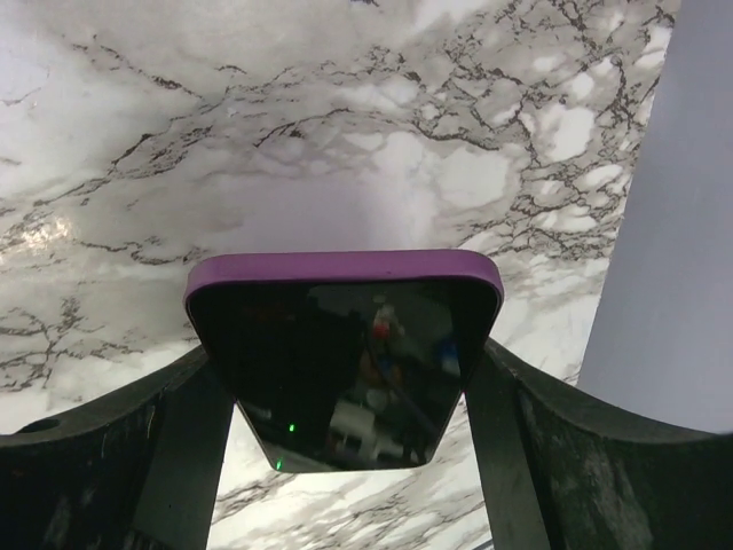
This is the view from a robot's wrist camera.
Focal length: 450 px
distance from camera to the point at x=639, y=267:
250 mm.
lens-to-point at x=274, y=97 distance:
125 mm.
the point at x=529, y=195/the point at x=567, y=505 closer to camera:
The point at x=567, y=505.
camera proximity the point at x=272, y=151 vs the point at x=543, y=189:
The point at x=272, y=151.
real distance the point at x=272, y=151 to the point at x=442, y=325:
72 mm.
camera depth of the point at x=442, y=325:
104 mm.
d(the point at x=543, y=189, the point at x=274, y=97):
117 mm.
